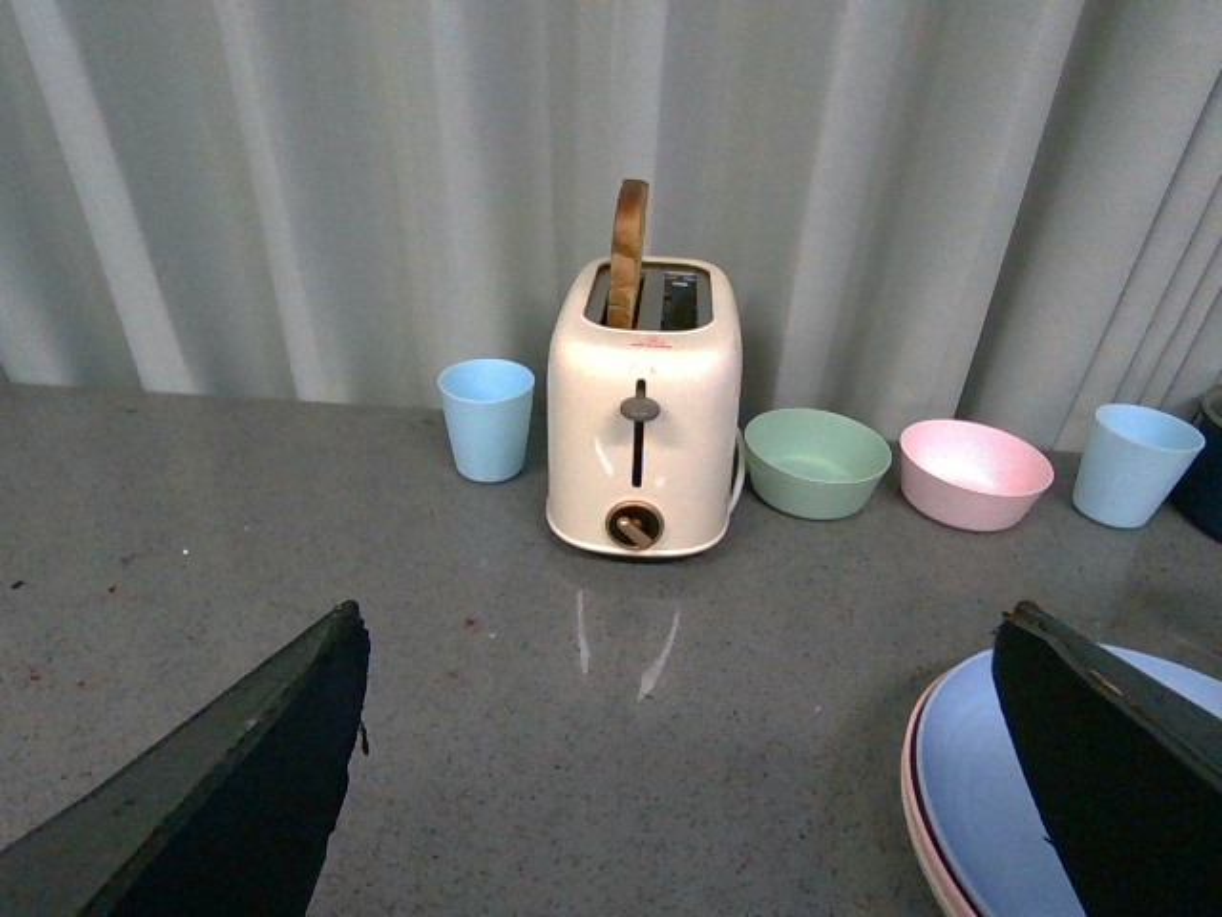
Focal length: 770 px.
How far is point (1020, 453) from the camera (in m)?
0.648
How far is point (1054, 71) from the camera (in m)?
0.547
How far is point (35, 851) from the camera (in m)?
0.059
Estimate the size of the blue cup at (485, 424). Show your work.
Physical size ≈ 10.9 cm
Opposite edges: (485, 360), (485, 482)
Size in the image = 482 − 360 = 122 px
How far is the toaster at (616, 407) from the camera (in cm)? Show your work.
Physical size ≈ 12.5 cm
Opposite edges: (548, 407), (737, 407)
Size in the image = 737 − 548 = 189 px
Distance = focal length × physical size / size in the image = 770 × 12.5 / 189 = 50.9 cm
